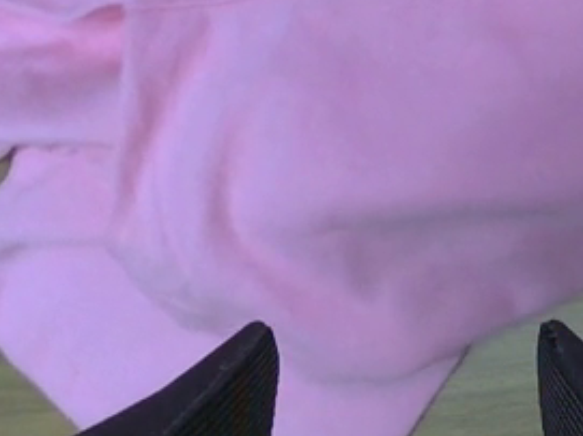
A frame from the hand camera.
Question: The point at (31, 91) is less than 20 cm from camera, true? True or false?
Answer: False

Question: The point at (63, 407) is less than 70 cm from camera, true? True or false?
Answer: True

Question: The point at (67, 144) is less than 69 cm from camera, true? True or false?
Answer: True

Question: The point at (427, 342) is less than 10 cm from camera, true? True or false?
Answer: False

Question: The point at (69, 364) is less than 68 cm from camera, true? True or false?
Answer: True

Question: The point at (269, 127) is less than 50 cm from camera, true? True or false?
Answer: True

